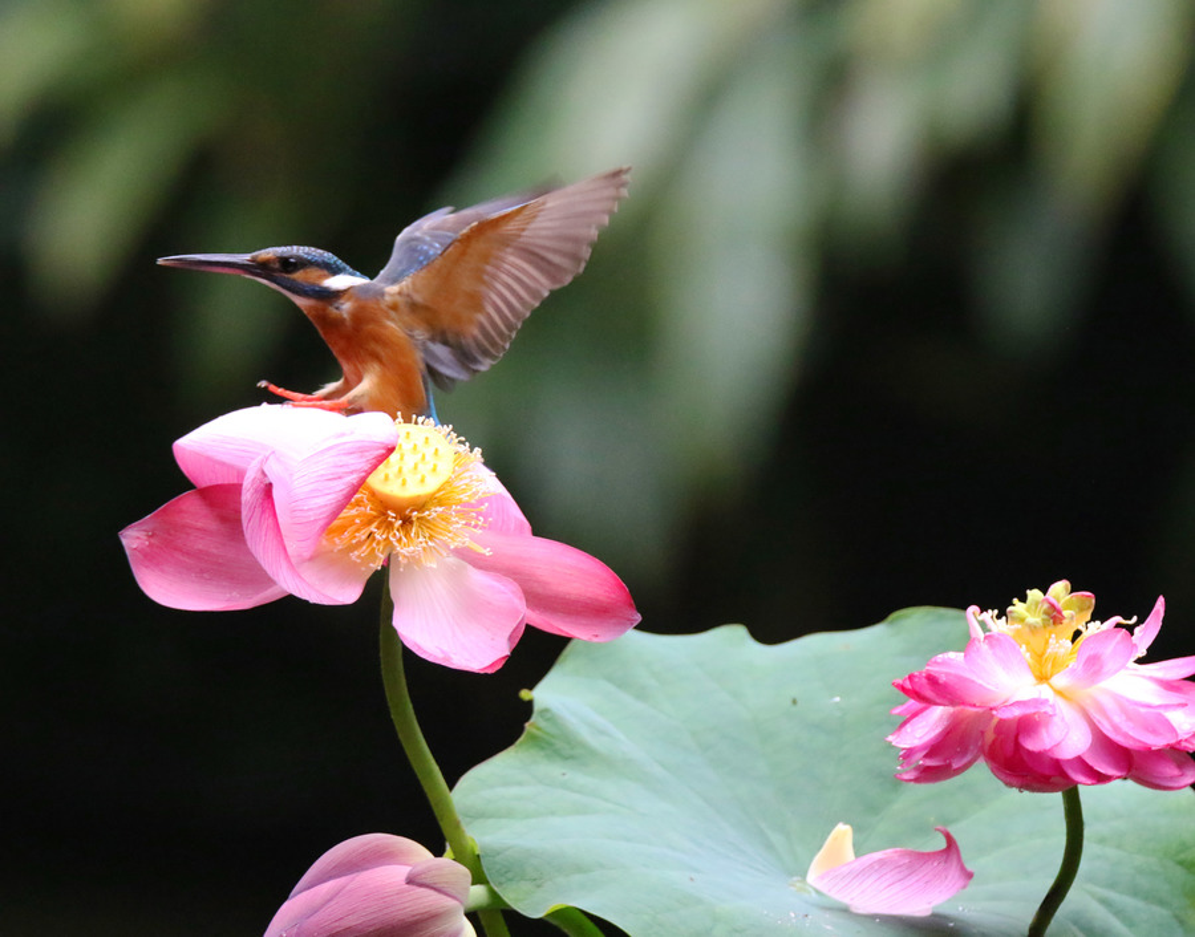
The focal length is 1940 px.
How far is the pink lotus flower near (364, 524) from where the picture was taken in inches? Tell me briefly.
Looks like 25 inches.
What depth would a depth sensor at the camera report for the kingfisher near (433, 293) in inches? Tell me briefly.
Looks like 25 inches.
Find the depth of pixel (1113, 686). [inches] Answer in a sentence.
Pixel (1113, 686) sits about 23 inches away.
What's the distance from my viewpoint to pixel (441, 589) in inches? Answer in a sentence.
The depth is 24 inches.
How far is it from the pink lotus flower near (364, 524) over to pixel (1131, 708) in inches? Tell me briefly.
About 10 inches.
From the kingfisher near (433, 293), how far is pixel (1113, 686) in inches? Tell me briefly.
About 10 inches, straight-line.
